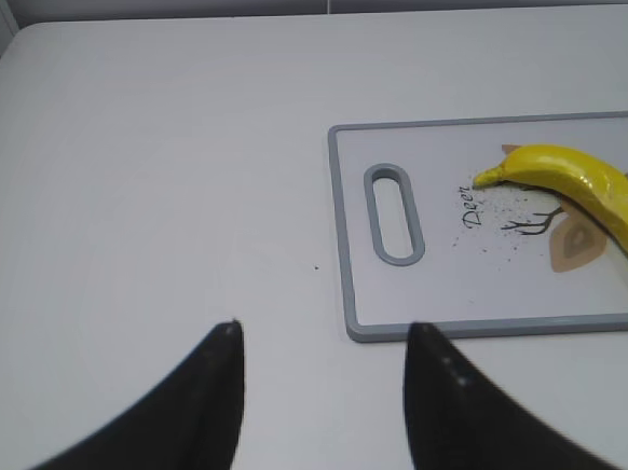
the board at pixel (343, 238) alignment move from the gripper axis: Right 2 cm / down 9 cm
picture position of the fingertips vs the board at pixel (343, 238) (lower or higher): Lower
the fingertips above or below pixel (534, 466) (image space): Above
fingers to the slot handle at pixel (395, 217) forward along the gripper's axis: 32 cm
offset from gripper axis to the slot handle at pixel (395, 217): Right 6 cm / down 8 cm
